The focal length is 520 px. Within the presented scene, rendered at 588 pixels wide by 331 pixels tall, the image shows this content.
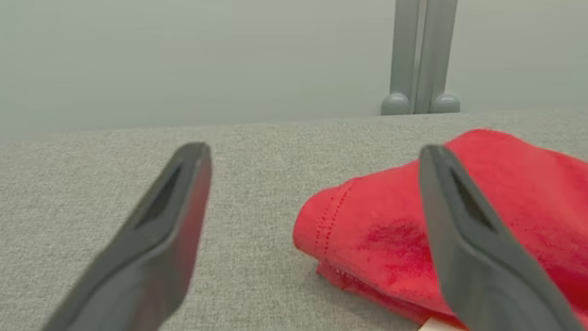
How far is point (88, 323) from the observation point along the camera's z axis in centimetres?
6.7

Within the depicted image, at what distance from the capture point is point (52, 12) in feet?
2.108

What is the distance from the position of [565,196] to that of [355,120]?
0.205 meters

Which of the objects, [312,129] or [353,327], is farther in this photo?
[312,129]

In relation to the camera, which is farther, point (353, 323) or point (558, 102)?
point (558, 102)

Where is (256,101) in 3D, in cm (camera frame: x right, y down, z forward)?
(-5.1, -9.1, 72.5)

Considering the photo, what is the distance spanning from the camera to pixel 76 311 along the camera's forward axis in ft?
0.224

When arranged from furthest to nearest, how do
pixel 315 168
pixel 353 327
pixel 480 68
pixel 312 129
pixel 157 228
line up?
pixel 480 68 → pixel 312 129 → pixel 315 168 → pixel 353 327 → pixel 157 228

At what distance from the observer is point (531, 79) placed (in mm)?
713

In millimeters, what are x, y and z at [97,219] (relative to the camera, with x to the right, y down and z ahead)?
(-114, 31, 306)

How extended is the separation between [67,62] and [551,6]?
635 millimetres

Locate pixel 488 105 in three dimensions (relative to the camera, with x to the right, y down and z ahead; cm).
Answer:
(27.8, -8.6, 73.4)

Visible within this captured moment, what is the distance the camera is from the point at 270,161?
14.01 inches

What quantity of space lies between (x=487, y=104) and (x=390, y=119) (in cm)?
37.7

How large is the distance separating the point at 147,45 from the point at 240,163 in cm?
38.6

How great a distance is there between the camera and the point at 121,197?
32.5 cm

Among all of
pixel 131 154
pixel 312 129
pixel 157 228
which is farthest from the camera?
pixel 312 129

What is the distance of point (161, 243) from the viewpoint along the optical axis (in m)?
0.079

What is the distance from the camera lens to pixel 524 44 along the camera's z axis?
684 millimetres

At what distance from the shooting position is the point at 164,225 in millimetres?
82

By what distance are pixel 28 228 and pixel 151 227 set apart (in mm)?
259

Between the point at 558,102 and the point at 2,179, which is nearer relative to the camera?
the point at 2,179

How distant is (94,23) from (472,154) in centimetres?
56.0
